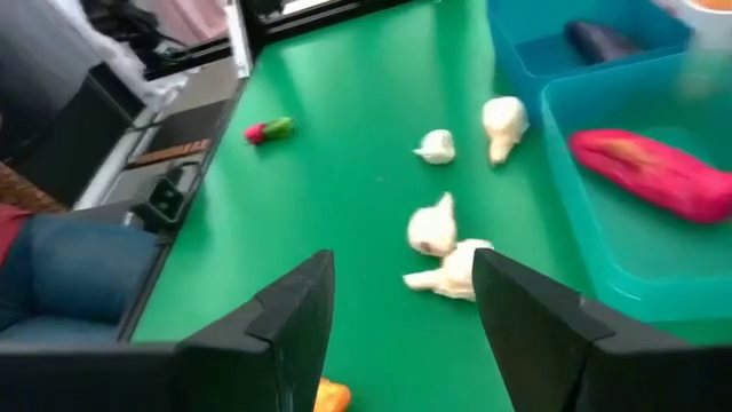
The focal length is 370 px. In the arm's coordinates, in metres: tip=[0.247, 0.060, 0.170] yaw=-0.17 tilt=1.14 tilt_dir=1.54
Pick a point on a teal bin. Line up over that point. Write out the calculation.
Teal bin: pixel (657, 256)
Spot straight below the gripper: below the image
Gap right in the image ≈ 0.147 m
Gap up in the image ≈ 0.088 m
Image right, in the arm's axes = (cos(yaw), sin(yaw)) = (cos(-0.17), sin(-0.17)) = (0.986, -0.169)
Image up, in the arm's axes = (-sin(yaw), cos(yaw)) = (0.169, 0.986)
Move = gap right × image right + gap up × image up = 0.147 × (0.986, -0.169) + 0.088 × (0.169, 0.986) = (0.160, 0.062) m
Goal = tip + move = (0.247, 0.060) + (0.160, 0.062) = (0.407, 0.122) m
Distance to move = √(0.160² + 0.062²) = 0.172 m
Already lined up (within 0.02 m)? 0.172 ≥ 0.02, so no
